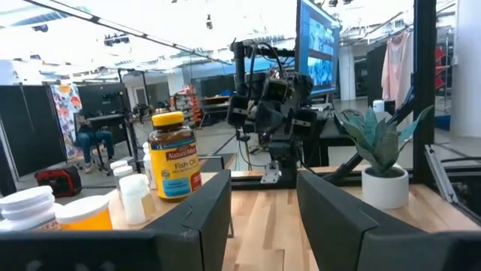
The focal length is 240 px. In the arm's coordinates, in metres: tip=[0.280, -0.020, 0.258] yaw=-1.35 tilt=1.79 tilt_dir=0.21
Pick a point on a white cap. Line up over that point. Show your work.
White cap: at (84, 208)
Spot straight below the gripper: below the image
Error right in the image ~ -0.167 m
Error up in the image ~ 0.117 m
Image right, in the arm's axes = (cos(yaw), sin(yaw)) = (cos(-1.35), sin(-1.35)) = (0.219, -0.976)
Image up, in the arm's axes = (-sin(yaw), cos(yaw)) = (0.976, 0.219)
Move = error right * image right + error up * image up = -0.167 * (0.219, -0.976) + 0.117 * (0.976, 0.219) = (0.078, 0.189) m
New position = tip + move = (0.280, -0.020) + (0.078, 0.189) = (0.358, 0.169) m
Distance to move = sqrt(0.078**2 + 0.189**2) = 0.204 m
Lined up to begin with (within 0.02 m)? 0.204 >= 0.02, so no
